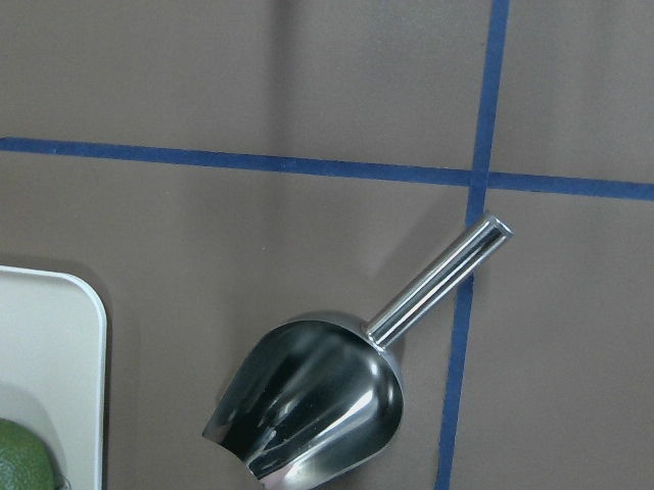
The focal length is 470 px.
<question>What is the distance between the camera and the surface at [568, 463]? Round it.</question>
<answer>12 in or so.</answer>
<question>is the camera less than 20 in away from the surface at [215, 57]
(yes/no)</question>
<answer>Yes.</answer>
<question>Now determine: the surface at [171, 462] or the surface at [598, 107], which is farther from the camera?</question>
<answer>The surface at [171, 462], by depth.</answer>
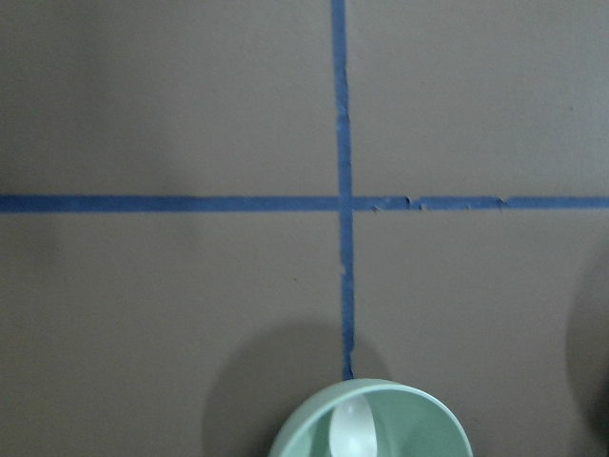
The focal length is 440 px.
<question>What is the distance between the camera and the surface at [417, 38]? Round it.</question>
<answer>12 in or so.</answer>
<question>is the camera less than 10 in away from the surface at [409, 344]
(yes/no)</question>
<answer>No.</answer>
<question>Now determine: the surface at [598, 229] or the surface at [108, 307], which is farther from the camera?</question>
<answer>The surface at [598, 229], by depth.</answer>
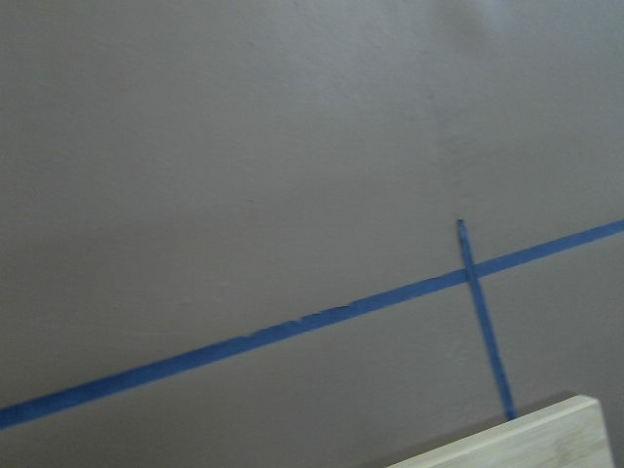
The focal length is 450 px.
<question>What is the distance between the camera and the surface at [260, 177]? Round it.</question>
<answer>11 in or so.</answer>
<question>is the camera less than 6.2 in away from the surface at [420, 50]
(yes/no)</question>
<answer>No.</answer>
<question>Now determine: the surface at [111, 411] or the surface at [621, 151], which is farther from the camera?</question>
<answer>The surface at [621, 151], by depth.</answer>
